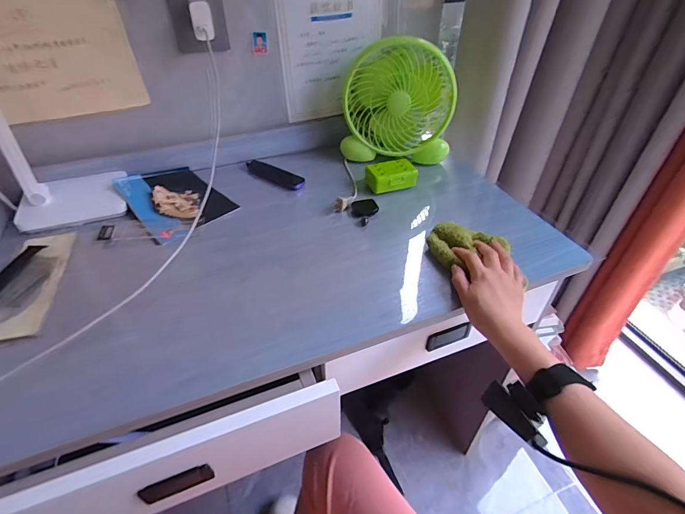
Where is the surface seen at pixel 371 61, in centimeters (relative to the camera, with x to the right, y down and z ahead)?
(5.2, -35.1, 67.9)

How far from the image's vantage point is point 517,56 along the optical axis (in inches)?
29.81

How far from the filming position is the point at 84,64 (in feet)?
2.024

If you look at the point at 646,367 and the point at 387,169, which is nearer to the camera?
the point at 387,169

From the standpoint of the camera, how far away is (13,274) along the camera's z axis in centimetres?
52.3

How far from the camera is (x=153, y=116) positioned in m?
0.727

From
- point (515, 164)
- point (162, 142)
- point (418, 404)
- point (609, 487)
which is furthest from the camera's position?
point (418, 404)

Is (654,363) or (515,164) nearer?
(515,164)

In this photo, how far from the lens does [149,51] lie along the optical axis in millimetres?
651

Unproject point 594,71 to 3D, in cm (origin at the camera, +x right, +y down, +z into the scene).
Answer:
(61.7, -45.2, 92.0)

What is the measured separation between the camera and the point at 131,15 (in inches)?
23.79

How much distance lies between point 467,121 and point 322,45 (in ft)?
1.179

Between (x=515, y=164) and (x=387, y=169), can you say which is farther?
(x=515, y=164)

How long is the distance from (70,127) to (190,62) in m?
0.246

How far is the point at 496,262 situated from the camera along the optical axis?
20.11 inches

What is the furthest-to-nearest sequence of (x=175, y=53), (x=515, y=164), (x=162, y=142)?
(x=515, y=164)
(x=162, y=142)
(x=175, y=53)

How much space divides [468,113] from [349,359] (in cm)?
61.0

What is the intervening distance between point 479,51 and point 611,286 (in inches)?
30.36

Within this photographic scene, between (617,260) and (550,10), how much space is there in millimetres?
665

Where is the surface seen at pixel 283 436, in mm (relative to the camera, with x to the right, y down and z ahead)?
(-76, 231, 485)

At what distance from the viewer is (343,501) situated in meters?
0.539

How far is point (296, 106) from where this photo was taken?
0.783m

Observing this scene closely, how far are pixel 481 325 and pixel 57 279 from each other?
1.878 ft
